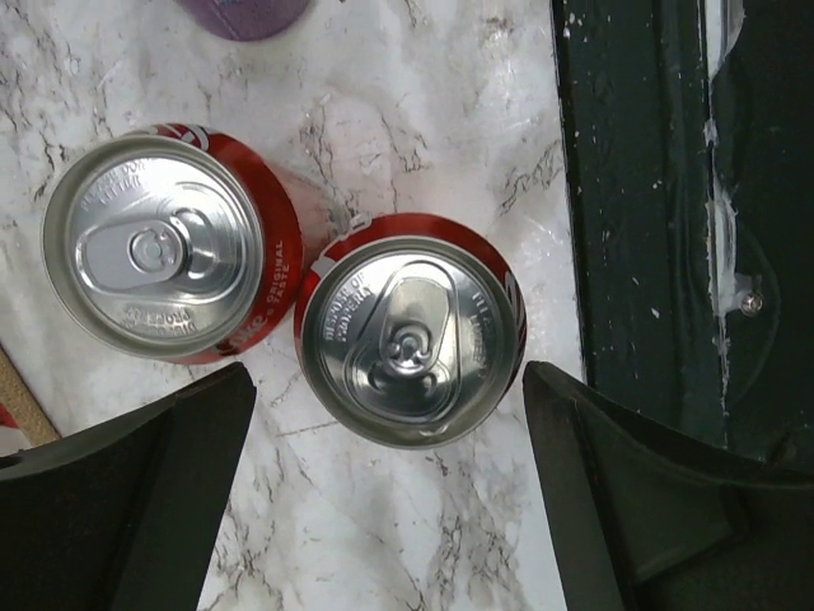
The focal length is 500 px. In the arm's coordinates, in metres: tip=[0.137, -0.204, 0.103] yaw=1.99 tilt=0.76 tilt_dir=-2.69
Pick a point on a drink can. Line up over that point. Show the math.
Drink can: at (411, 311)
Where the gripper would land: (387, 374)
Offset right in the image ≈ 0.008 m
Offset up in the image ≈ 0.022 m
Image right, in the arm's axes = (cos(yaw), sin(yaw)) = (cos(1.99), sin(1.99)) = (-0.407, 0.913)
Image up, in the arm's axes = (-sin(yaw), cos(yaw)) = (-0.913, -0.407)
Move = offset right × image right + offset up × image up = 0.008 × (-0.407, 0.913) + 0.022 × (-0.913, -0.407) = (-0.023, -0.002) m
Goal = tip + move = (0.137, -0.204) + (-0.023, -0.002) = (0.114, -0.206) m
Length of the move = √((-0.023)² + (-0.002)²) = 0.023 m
Lined up before moving (within 0.02 m)? 0.023 ≥ 0.02, so no
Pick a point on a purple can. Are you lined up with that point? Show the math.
Purple can: at (235, 19)
Where the gripper would land: (387, 374)
Offset right in the image ≈ -0.067 m
Offset up in the image ≈ 0.134 m
Image right, in the arm's axes = (cos(yaw), sin(yaw)) = (cos(1.99), sin(1.99)) = (-0.407, 0.913)
Image up, in the arm's axes = (-sin(yaw), cos(yaw)) = (-0.913, -0.407)
Move = offset right × image right + offset up × image up = -0.067 × (-0.407, 0.913) + 0.134 × (-0.913, -0.407) = (-0.095, -0.116) m
Goal = tip + move = (0.137, -0.204) + (-0.095, -0.116) = (0.042, -0.320) m
Length of the move = √((-0.095)² + (-0.116)²) = 0.150 m
Lined up (within 0.02 m)? 0.150 ≥ 0.02, so no
